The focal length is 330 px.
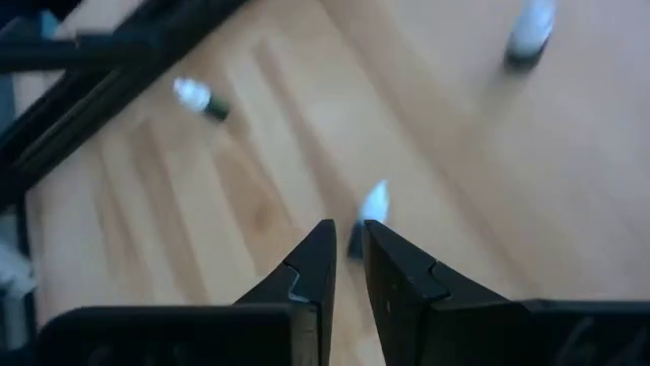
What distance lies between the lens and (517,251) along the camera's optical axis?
0.174 meters

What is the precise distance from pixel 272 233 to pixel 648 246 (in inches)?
8.11

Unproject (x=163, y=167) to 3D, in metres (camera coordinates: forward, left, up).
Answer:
(0.294, 0.144, 0.013)

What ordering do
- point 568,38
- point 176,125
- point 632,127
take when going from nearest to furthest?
point 632,127
point 568,38
point 176,125

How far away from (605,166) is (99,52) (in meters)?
0.351

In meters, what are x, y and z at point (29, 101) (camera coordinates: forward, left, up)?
(0.394, 0.354, 0.098)

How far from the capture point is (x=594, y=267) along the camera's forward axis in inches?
6.29

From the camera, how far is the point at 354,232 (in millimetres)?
209

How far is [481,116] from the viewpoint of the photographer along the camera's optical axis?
0.641ft

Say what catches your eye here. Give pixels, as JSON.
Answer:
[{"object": "bottle", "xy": [368, 212]}]

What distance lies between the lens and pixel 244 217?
9.78 inches

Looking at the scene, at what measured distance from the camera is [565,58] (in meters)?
0.184

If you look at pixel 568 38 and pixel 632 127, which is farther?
pixel 568 38

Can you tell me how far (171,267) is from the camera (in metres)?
0.266

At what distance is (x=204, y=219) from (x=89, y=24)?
0.314 m

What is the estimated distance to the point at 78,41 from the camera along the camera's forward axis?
0.838ft

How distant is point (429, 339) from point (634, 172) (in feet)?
0.557

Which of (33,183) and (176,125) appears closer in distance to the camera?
(176,125)
